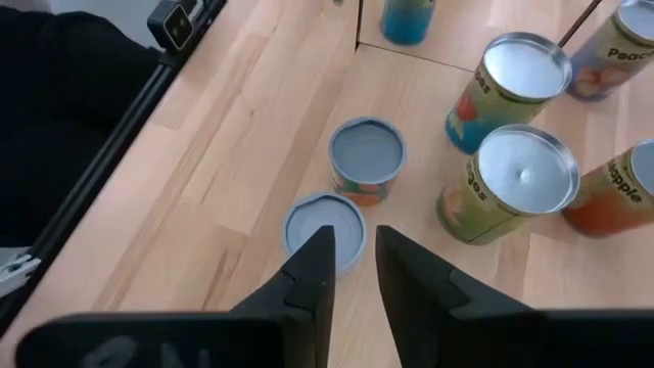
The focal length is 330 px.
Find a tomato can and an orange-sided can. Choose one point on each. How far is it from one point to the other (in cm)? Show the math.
Tomato can: at (614, 55), depth ≈ 35.7 cm
Orange-sided can: at (611, 205), depth ≈ 29.9 cm
Gap in the image plane ≈ 16.8 cm
Depth gap = 35.7 − 29.9 = 5.8 cm
Straight-line distance = √(gap in the image plane² + depth gap²) = √(16.8² + 5.8²) = 17.8 cm
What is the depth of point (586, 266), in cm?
33.9
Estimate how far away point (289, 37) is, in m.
0.47
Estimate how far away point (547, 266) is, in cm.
33.9
